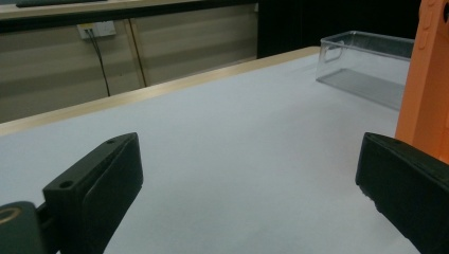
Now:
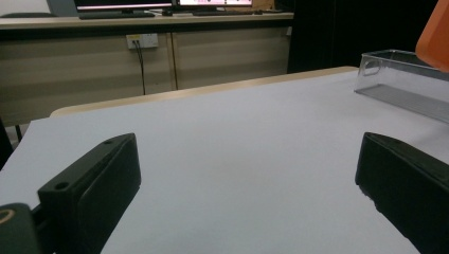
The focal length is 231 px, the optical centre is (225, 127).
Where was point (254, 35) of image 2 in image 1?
[221, 14]
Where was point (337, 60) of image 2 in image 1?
[306, 37]
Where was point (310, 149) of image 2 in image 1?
[263, 162]
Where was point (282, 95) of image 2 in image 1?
[238, 91]
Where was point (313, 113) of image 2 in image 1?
[271, 112]
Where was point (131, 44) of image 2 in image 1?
[84, 34]
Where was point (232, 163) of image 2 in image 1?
[171, 191]
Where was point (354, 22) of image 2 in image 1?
out of view
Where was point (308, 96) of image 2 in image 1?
[267, 90]
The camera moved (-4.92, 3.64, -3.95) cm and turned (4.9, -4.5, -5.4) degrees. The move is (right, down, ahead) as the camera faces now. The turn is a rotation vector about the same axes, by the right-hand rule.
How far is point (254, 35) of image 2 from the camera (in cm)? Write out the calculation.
In image 1: (221, 14)
Lens distortion: small
With the camera's turn undone = (221, 14) rotated by (-4.9, 4.5, 5.4) degrees = (248, 38)
Shift in x = 248 − 254 = -6 px, too small to triangulate
Estimated depth ≈ 163.6 cm
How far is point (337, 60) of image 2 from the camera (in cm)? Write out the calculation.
In image 1: (306, 37)
Lens distortion: small
With the camera's turn undone = (306, 37) rotated by (-4.9, 4.5, 5.4) degrees = (332, 65)
Shift in x = 332 − 337 = -5 px, too small to triangulate
Estimated depth ≈ 129.3 cm
